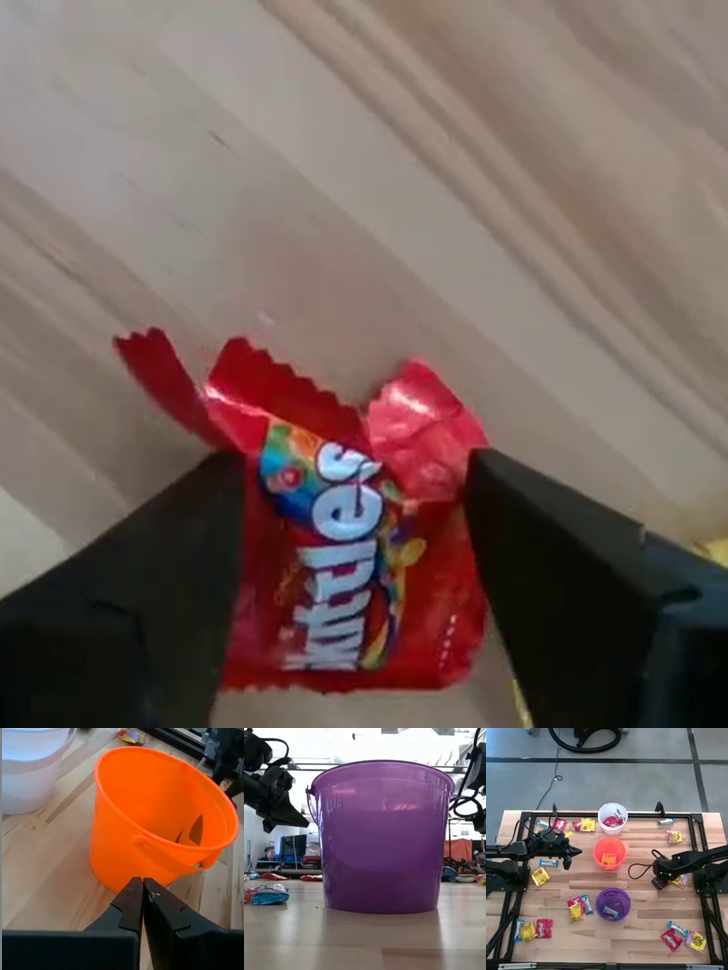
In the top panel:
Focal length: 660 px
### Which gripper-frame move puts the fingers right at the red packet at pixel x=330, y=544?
0.006 metres to the left / 0.005 metres down / 0.013 metres back

